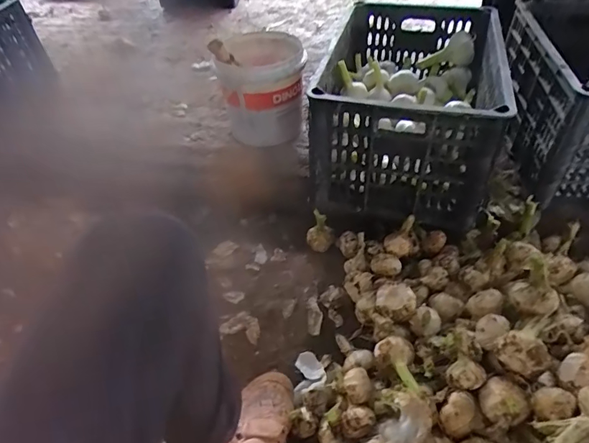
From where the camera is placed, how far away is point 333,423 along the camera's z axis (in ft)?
1.929

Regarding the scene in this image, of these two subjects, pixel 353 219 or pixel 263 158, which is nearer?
pixel 353 219

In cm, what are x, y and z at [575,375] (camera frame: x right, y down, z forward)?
(34.0, 18.6, 50.9)

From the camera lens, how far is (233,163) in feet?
3.545

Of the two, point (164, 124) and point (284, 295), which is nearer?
point (284, 295)

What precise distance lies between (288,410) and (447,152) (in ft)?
1.471

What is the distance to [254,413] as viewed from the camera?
0.622 m

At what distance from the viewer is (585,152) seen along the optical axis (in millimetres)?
659

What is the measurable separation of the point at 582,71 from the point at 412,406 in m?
0.921

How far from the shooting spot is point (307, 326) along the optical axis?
72.6cm

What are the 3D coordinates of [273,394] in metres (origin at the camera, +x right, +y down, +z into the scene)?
(-0.032, 0.263, 0.641)

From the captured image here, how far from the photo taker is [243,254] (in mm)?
860

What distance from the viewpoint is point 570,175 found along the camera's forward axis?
2.279 ft

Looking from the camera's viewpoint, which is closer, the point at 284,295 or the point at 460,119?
the point at 460,119

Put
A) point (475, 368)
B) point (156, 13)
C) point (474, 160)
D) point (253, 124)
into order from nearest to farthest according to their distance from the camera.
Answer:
1. point (475, 368)
2. point (474, 160)
3. point (253, 124)
4. point (156, 13)

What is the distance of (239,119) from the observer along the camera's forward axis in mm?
955

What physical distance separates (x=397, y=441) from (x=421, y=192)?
1.244 feet

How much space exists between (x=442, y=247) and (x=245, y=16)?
1213 millimetres

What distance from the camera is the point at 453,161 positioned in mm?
646

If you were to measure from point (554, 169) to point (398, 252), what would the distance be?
282 millimetres

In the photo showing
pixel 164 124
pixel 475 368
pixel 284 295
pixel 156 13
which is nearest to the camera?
pixel 475 368

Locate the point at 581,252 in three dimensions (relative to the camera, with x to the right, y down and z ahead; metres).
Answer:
(0.512, 0.054, 0.752)

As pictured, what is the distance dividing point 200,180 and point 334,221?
46.7cm
